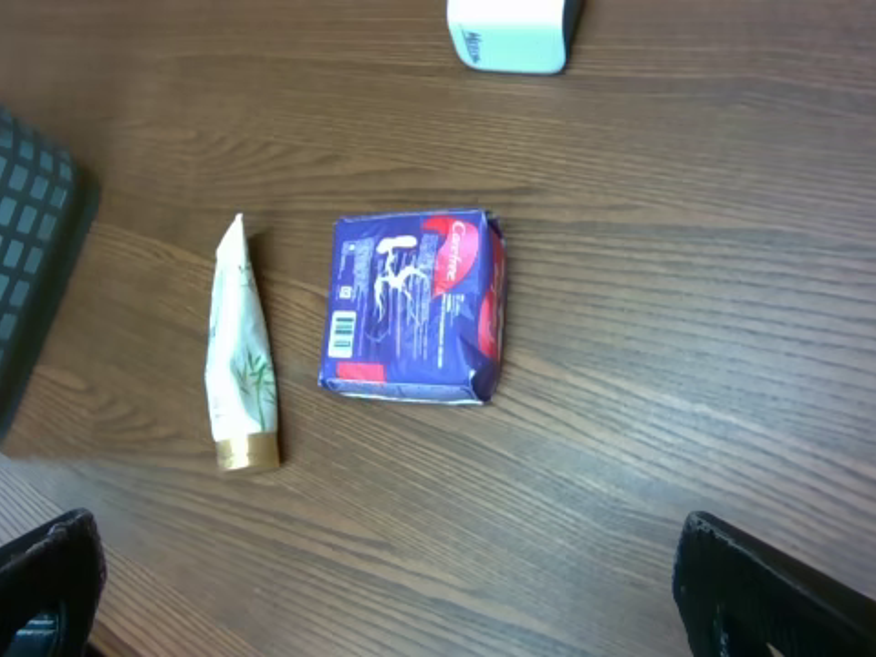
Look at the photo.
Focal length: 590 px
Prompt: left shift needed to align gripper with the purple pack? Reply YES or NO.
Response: NO

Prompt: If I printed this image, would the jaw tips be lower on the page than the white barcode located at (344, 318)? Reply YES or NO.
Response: YES

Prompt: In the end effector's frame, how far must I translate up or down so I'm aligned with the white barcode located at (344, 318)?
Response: down 100 mm

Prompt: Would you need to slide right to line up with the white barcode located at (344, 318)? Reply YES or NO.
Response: NO

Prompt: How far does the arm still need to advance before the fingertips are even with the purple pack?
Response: 307 mm

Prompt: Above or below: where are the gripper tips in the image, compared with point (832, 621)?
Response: above

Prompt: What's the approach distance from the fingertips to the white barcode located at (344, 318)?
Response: 316 mm

